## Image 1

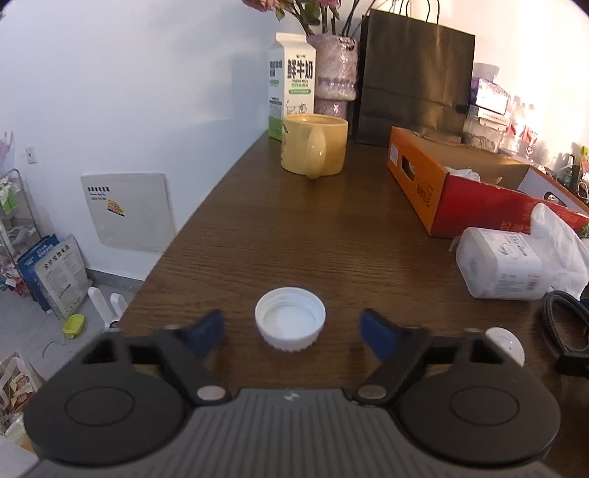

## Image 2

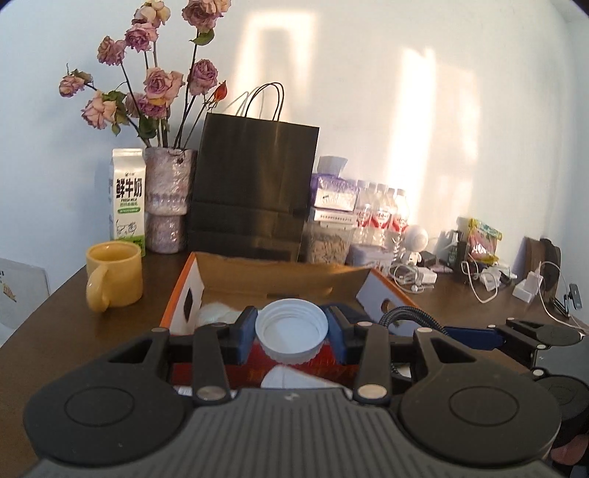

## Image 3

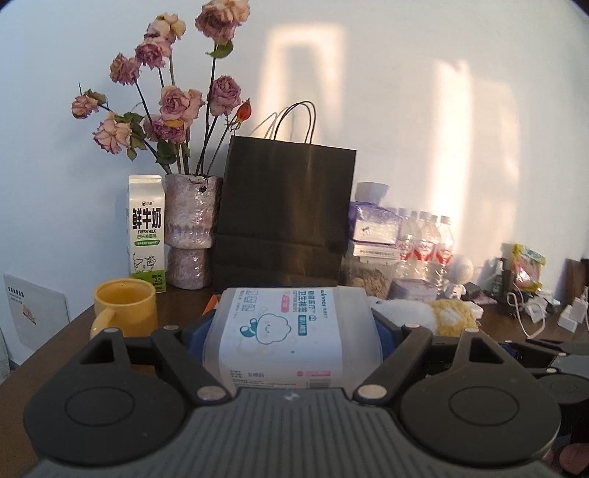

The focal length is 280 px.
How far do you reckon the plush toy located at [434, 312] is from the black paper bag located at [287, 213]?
about 37.9 cm

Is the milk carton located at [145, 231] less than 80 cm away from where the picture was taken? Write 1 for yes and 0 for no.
1

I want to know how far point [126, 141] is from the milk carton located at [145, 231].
about 17.7 cm

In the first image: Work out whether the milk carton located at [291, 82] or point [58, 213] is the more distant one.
point [58, 213]

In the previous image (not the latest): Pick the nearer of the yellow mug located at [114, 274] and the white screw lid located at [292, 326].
the white screw lid

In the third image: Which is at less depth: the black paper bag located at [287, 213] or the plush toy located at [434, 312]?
the plush toy

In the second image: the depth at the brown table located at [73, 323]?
about 28.4 cm

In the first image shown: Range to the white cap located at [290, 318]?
about 15.6 cm

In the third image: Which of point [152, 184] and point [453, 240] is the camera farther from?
point [453, 240]

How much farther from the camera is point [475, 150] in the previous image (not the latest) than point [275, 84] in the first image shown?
27.2 cm

